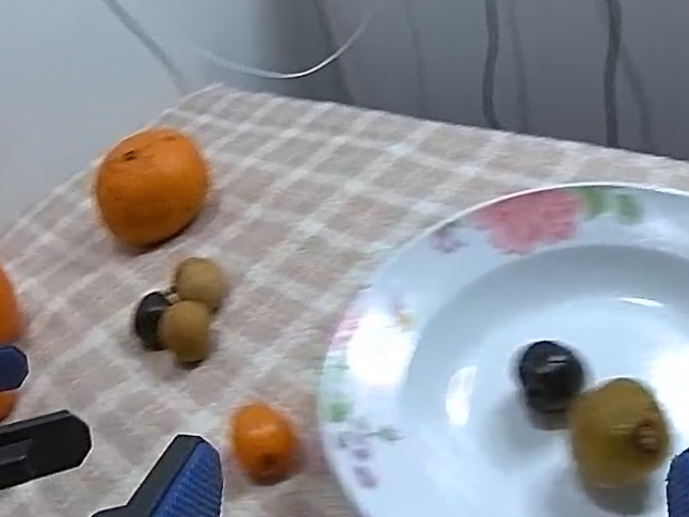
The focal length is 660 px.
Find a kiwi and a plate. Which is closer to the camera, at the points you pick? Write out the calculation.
Kiwi: pixel (615, 420), depth ≈ 17.8 cm
Plate: pixel (669, 290), depth ≈ 24.2 cm
Comparison: 17.8 < 24.2
Closer: kiwi
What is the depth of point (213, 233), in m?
0.35
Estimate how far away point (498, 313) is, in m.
0.25
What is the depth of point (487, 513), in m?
0.19
